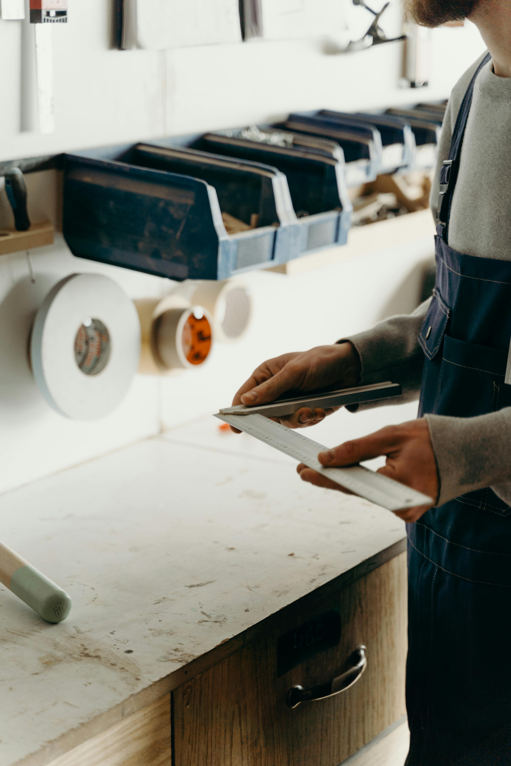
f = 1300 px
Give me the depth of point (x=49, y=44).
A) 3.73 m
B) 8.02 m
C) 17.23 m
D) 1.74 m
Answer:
D)
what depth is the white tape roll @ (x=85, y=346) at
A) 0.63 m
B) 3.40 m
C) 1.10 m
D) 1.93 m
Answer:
D)
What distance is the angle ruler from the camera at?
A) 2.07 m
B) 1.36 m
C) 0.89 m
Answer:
B)
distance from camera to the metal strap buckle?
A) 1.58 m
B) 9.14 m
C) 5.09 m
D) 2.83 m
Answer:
A)
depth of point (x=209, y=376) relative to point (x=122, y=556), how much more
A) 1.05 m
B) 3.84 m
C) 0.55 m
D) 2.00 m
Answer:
C)
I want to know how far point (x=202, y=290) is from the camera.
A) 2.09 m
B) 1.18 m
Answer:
A)
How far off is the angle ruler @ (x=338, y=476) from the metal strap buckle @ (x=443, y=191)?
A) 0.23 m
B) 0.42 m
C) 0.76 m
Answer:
B)
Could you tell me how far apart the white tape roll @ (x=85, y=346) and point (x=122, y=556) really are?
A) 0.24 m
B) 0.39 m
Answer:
B)
